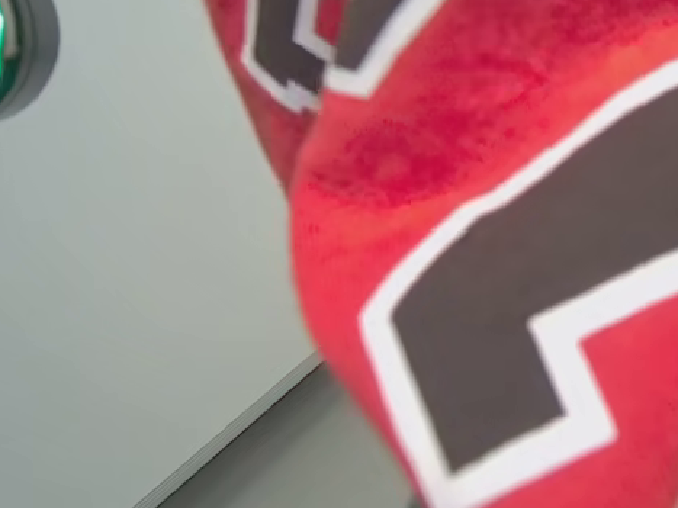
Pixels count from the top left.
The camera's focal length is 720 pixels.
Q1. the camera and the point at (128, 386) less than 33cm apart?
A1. No

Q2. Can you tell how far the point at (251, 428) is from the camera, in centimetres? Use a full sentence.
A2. The camera is separated from the point at (251, 428) by 78.0cm.

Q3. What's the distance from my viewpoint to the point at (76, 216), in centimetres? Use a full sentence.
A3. The distance between the lens and the point at (76, 216) is 61.9cm.

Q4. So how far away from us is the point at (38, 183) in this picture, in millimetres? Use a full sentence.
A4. Relative to the camera, the point at (38, 183) sits at a depth of 600mm.

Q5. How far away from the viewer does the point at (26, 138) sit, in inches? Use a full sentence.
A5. The camera is separated from the point at (26, 138) by 23.2in.

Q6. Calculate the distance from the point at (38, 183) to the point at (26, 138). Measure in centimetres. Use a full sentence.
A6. The real-world distance between the point at (38, 183) and the point at (26, 138) is approximately 3.3cm.

